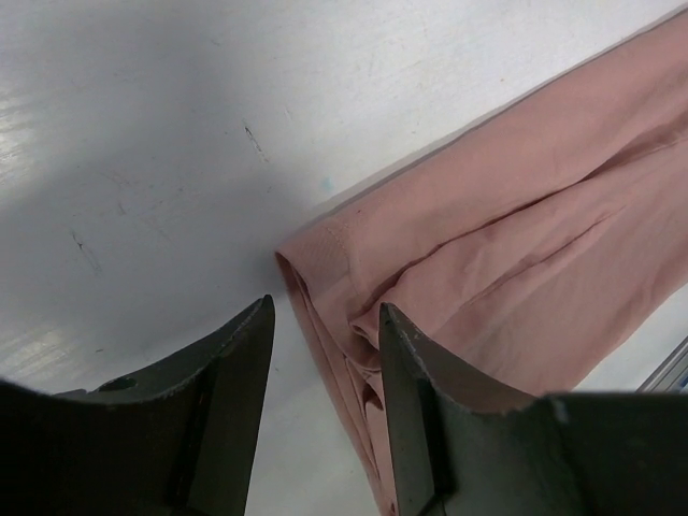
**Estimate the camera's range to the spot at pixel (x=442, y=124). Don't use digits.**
nineteen centimetres

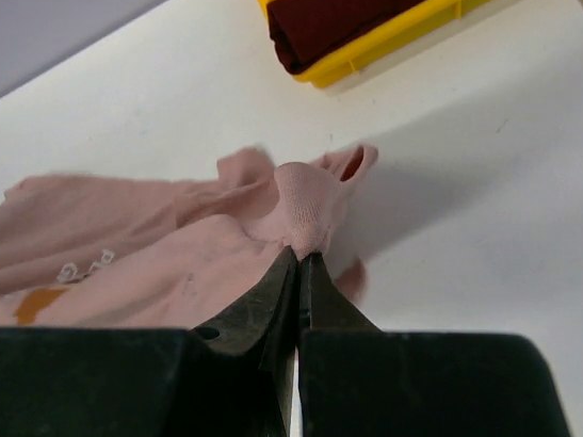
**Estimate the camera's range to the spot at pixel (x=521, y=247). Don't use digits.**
thirty-nine centimetres

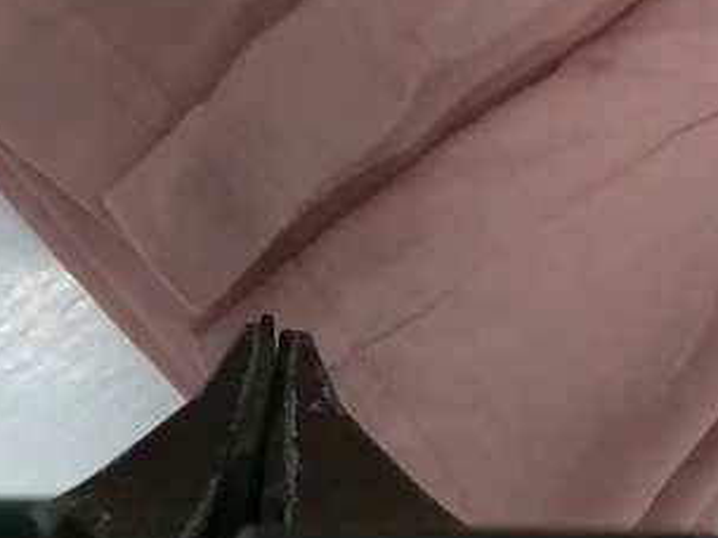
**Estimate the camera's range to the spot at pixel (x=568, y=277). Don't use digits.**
twenty centimetres

